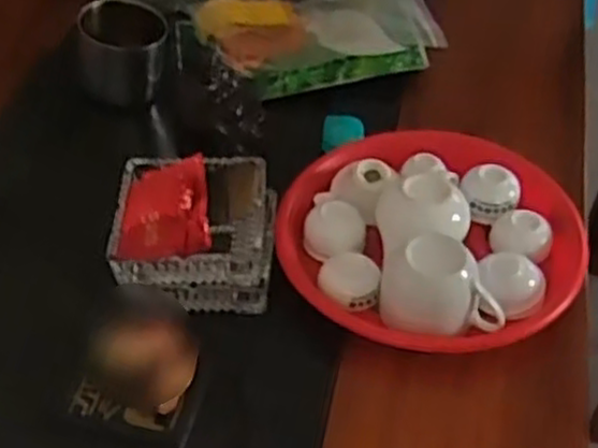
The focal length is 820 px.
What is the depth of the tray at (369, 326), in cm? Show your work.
Edges: (275, 241), (588, 241)
Physical size ≈ 26.1 cm
Size in pixels = 588 - 275 = 313 px
Depth = focal length * physical size / size in pixels = 820 * 26.1 / 313 = 68.4 cm
